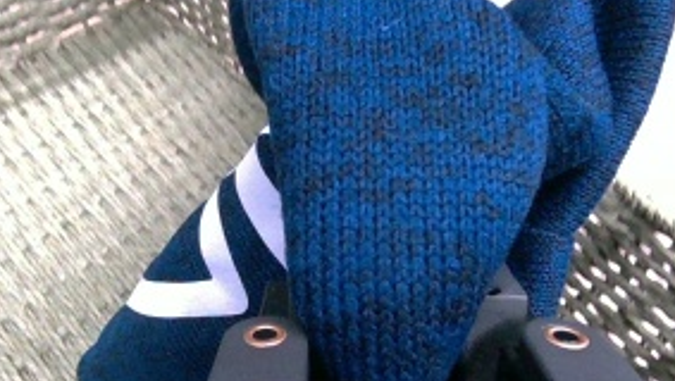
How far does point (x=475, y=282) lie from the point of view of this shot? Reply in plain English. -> It's roughly 0.074 meters from the lens.
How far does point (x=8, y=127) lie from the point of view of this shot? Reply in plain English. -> It's roughly 0.288 meters from the lens.
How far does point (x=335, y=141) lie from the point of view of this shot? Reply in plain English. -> It's roughly 0.078 meters from the lens.
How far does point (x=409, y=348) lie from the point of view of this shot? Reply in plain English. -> It's roughly 0.073 meters from the lens.
